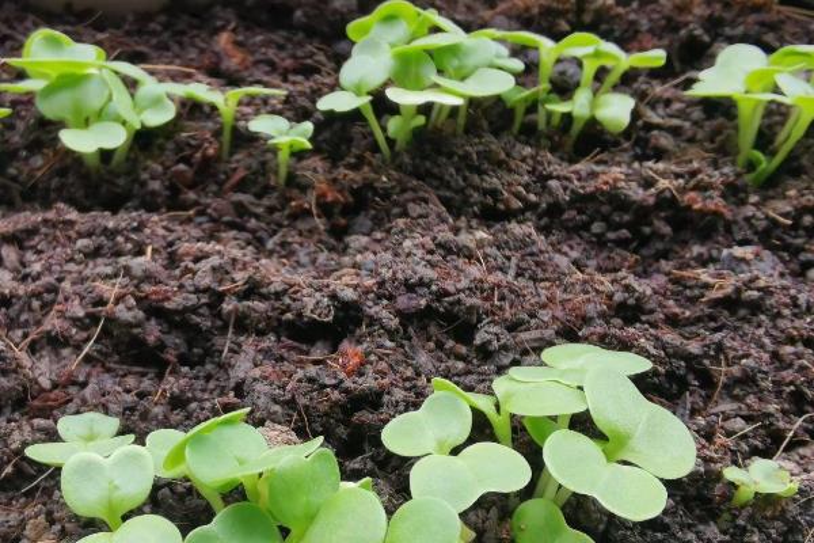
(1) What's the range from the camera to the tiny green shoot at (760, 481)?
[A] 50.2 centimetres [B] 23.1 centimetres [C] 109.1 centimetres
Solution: [B] 23.1 centimetres
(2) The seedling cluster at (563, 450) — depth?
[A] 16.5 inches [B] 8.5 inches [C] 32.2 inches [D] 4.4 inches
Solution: [B] 8.5 inches
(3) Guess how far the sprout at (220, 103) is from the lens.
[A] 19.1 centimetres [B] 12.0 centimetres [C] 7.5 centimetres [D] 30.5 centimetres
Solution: [D] 30.5 centimetres
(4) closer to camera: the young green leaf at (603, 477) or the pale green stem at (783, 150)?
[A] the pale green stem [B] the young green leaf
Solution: [B] the young green leaf
